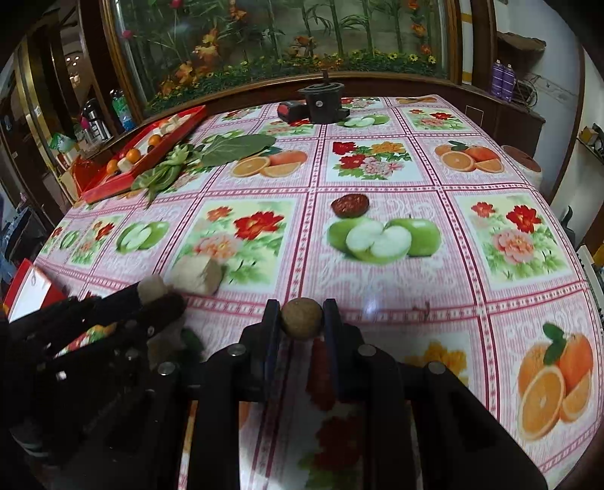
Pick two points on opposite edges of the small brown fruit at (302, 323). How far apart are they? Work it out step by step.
True span ≈ 2.1 cm
Endpoints: (302, 297), (302, 340)
Apparent span = 340 - 297 = 43 px
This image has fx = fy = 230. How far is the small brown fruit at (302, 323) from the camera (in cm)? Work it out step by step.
Distance from the camera = focal length * true span / apparent span = 230 * 2.1 / 43 = 11.2 cm
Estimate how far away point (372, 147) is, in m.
0.26
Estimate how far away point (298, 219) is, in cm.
18.9
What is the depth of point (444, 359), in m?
0.10
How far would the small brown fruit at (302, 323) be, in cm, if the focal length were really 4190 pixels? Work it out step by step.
Distance from the camera = focal length * true span / apparent span = 4190 * 2.1 / 43 = 204.6 cm
